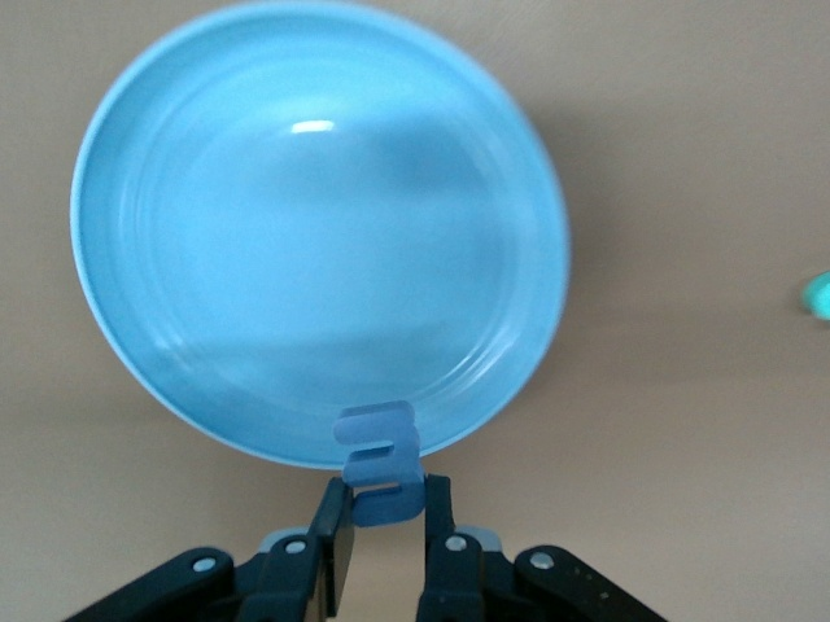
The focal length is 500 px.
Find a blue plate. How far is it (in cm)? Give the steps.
Location: (232, 259)
Opposite edges: (77, 268), (560, 195)
Size in the image = √((560 − 77)² + (268 − 195)²) = 488 px
True size ≈ 19.2 cm
Depth = focal length × true size ÷ size in the image = 500 × 19.2 ÷ 488 = 19.7 cm
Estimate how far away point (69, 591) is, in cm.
31.9
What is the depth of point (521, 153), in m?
0.188
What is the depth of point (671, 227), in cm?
22.0
